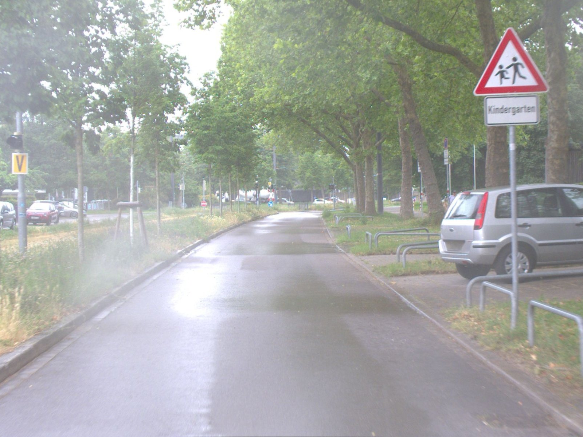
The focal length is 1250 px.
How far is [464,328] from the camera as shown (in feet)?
46.5

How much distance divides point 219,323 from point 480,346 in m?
3.24

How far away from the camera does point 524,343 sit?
12452 millimetres

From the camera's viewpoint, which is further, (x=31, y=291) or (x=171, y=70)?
(x=171, y=70)

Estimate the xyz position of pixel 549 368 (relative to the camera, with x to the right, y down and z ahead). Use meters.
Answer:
(2.22, 1.28, 10.79)

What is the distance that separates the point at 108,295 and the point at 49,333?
13.9ft

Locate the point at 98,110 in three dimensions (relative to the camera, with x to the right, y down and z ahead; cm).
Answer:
(-344, -192, 2220)

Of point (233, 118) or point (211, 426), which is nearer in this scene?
point (211, 426)

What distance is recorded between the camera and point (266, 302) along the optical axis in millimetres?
17784

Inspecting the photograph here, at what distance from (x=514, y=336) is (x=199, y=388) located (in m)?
3.89

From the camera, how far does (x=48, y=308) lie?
14441mm

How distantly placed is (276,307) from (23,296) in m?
3.90

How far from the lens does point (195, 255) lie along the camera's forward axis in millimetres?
30288

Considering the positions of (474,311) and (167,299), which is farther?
(167,299)

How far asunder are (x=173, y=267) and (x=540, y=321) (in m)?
14.5

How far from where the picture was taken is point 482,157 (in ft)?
45.9

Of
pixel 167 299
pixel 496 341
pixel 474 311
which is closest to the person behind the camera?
pixel 496 341

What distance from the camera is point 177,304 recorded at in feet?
56.7

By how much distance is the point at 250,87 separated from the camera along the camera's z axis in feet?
222

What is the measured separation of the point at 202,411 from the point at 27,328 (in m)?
3.59

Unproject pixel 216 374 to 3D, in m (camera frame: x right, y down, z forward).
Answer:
(-0.65, 1.34, 10.78)

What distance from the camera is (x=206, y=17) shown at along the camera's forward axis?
30868 mm

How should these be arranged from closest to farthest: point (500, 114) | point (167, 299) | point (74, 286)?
1. point (500, 114)
2. point (74, 286)
3. point (167, 299)
